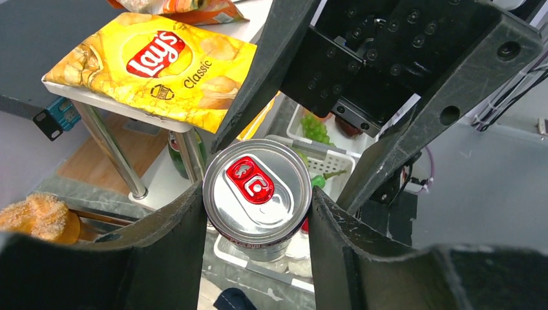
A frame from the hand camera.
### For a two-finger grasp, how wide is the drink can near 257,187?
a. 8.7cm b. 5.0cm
b

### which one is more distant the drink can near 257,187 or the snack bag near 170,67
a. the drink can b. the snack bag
b

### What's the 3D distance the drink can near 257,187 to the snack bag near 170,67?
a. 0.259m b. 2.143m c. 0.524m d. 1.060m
a

